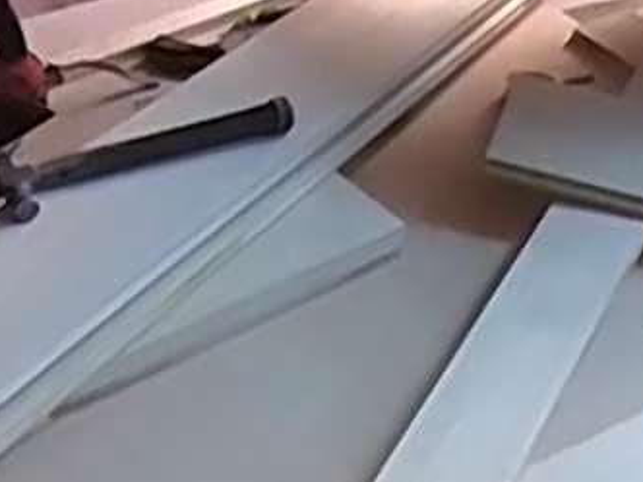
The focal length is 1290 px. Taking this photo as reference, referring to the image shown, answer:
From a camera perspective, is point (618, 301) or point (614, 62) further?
point (614, 62)

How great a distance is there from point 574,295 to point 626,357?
84mm

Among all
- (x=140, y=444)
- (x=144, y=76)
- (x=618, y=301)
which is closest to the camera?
(x=140, y=444)

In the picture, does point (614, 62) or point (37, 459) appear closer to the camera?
point (37, 459)

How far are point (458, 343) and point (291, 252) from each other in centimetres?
19.8

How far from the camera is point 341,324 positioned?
119.5 centimetres

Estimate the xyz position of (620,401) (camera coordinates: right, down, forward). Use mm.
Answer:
(260, 140, 1147)

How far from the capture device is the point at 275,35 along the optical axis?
58.16 inches

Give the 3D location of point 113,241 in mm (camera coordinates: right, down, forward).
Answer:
(-192, 0, 1179)

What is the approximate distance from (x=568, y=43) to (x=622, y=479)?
2.415 feet

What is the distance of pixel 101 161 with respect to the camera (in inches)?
50.45

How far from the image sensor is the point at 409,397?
3.673 ft

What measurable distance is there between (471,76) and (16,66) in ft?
1.80

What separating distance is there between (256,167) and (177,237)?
134 mm

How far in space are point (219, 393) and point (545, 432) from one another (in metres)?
0.28

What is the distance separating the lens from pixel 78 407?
1103 millimetres

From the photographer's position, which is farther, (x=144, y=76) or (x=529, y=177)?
(x=144, y=76)

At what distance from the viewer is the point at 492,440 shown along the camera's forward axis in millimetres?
1097

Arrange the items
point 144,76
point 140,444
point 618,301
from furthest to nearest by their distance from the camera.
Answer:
point 144,76 → point 618,301 → point 140,444

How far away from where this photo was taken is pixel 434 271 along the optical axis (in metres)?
1.28

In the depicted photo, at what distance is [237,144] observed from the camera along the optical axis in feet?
4.30

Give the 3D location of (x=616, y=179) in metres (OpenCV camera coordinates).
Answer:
(0.304, -0.064, 1.367)

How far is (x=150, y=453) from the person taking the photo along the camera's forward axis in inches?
39.90
